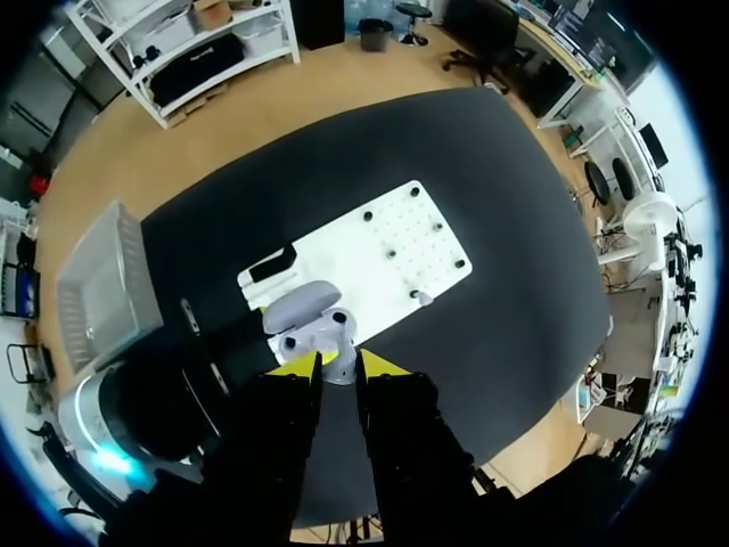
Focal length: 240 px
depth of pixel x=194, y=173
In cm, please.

115.9 centimetres.

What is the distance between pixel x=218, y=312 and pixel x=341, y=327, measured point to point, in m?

0.252 metres.

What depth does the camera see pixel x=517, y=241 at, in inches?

13.1 inches.

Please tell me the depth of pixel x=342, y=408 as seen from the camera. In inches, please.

11.3 inches.

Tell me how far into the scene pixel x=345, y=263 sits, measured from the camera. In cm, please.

31.5 centimetres.

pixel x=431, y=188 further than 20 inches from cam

No.

